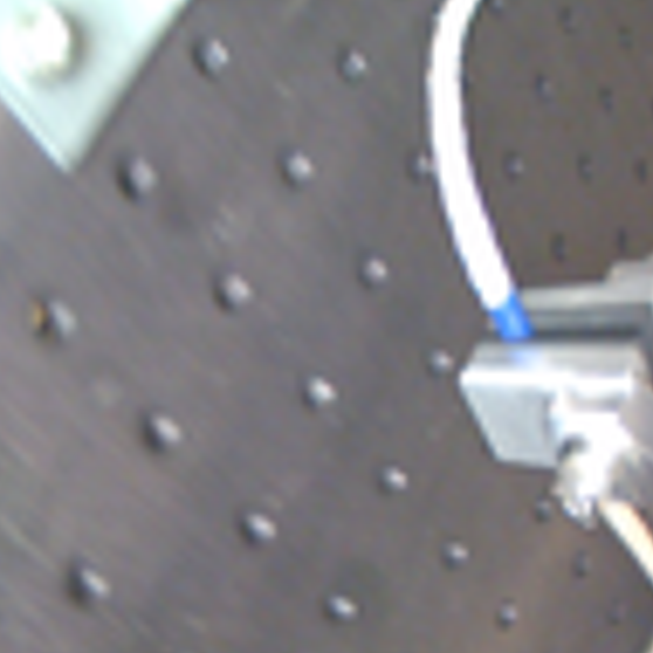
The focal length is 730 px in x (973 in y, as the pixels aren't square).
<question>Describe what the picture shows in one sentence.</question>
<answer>A white cable with a blue end runs down to a silver metal block on a dark surface covered in evenly spaced holes, with the corner of a pale green plate at the top left.</answer>
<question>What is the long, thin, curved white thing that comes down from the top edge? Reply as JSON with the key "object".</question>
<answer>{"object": "cable"}</answer>
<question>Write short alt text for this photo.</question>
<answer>A blurry close-up of a dark surface dotted with a regular grid of holes, with a white cable and a silver metal block on the right.</answer>
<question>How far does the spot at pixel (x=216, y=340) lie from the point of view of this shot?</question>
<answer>roughly 13.5 centimeters</answer>
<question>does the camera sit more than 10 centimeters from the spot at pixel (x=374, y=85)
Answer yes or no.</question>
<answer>yes</answer>
